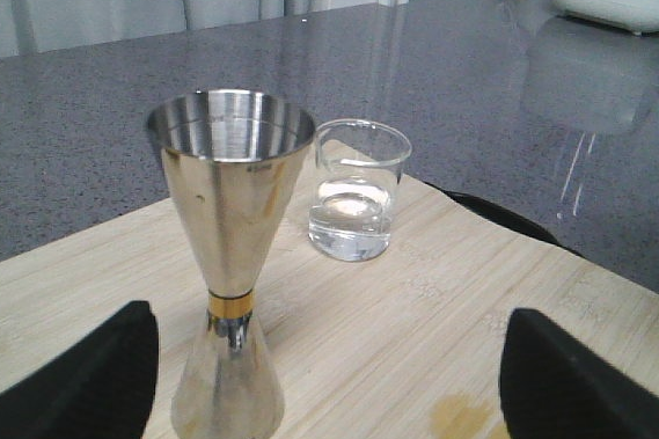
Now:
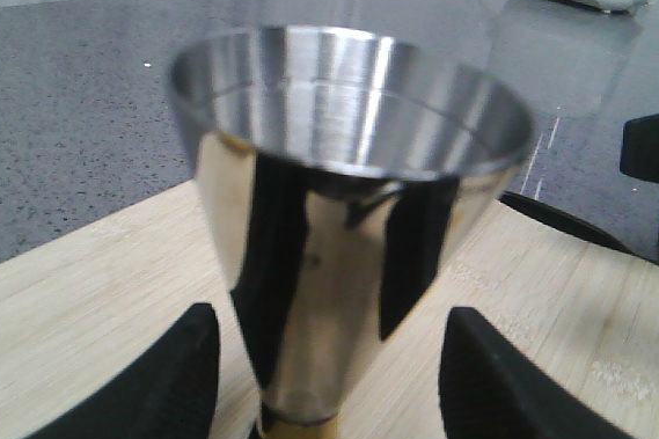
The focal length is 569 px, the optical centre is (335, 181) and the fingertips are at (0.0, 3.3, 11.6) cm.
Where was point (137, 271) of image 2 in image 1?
[168, 240]
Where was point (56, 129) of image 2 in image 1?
[124, 142]
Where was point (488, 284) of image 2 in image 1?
[423, 259]
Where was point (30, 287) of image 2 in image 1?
[97, 247]
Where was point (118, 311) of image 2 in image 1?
[153, 263]
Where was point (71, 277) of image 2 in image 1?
[123, 242]
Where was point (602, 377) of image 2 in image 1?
[489, 324]
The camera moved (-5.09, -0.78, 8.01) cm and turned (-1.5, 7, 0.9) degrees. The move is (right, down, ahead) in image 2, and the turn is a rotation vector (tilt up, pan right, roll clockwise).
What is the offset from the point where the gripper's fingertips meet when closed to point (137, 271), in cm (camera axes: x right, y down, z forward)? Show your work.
Match in image 1: (168, 240)
Lens distortion: small
With the camera's turn undone = (168, 240) rotated by (1.5, -7, -0.9) degrees = (91, 231)
Disparity in x = 91 − 137 = -46 px
Pixels from centre = 91 − 335 = -244 px
Depth = (focal length × move right − pixels from centre × move ahead) ÷ disparity = (569 × (-5.09) − (-244) × 8.01) ÷ (-46) = (-2896.21 − (-1954.44)) ÷ (-46) = -941.77 ÷ (-46) = 20.5 cm
Right of the camera = (x − centre x) × depth ÷ focal length = (137 − 335) × 20.5 ÷ 569 = -7.1 cm
Down from the camera = (y − centre y) × depth ÷ focal length = (271 − 181) × 20.5 ÷ 569 = 3.2 cm
From the fingertips = (right, down, depth) − fingertips = (-7.1, 3.2, 20.5) − (0.0, 3.3, 11.6) = (-7.1, -0.1, 8.9) cm
Between the fingers? no
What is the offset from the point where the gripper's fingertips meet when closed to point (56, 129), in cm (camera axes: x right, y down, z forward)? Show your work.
Match in image 1: (124, 142)
Lens distortion: small
With the camera's turn undone = (124, 142) rotated by (1.5, -7, -0.9) degrees = (39, 128)
Disparity in x = 39 − 56 = -17 px
Pixels from centre = 39 − 335 = -296 px
Depth = (focal length × move right − pixels from centre × move ahead) ÷ disparity = (569 × (-5.09) − (-296) × 8.01) ÷ (-17) = (-2896.21 − (-2370.96)) ÷ (-17) = -525.25 ÷ (-17) = 30.9 cm
Right of the camera ≈ -15.0 cm
Down from the camera ≈ -2.8 cm
From the fingertips = (right, down, depth) − fingertips = (-15.0, -2.8, 30.9) − (0.0, 3.3, 11.6) = (-15.0, -6.1, 19.3) cm
Between the fingers? no
